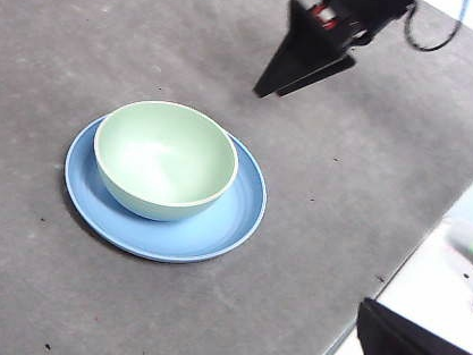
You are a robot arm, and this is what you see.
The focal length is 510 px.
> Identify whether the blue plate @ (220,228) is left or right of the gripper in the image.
right
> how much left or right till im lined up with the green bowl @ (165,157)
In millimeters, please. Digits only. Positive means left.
6
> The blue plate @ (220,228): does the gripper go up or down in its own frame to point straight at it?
down
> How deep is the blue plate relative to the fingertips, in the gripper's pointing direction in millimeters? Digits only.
350
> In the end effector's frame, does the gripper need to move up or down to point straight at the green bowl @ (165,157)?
down
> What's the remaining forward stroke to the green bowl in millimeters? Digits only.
422
